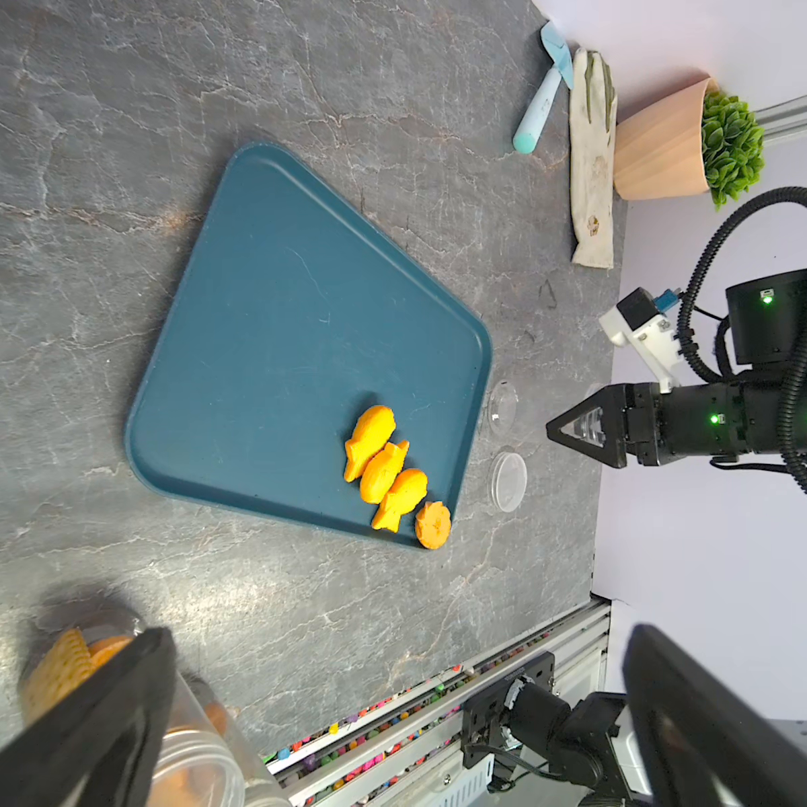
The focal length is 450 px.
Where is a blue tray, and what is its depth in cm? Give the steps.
Position in the image: (313, 329)
Edge pixels: (271, 516), (380, 232)
Span in pixels = √((380 − 271)² + (516 − 232)²) = 304 px
True span ≈ 21.9 cm
Depth = focal length × true span ÷ span in pixels = 450 × 21.9 ÷ 304 = 32.4 cm
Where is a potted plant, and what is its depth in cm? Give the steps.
Position in the image: (690, 146)
Edge pixels: (657, 101), (706, 191)
Span in pixels = √((706 − 657)² + (191 − 101)²) = 102 px
True span ≈ 12.9 cm
Depth = focal length × true span ÷ span in pixels = 450 × 12.9 ÷ 102 = 56.9 cm
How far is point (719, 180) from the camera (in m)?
0.601
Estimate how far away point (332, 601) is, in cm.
36.3
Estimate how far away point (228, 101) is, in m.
0.282
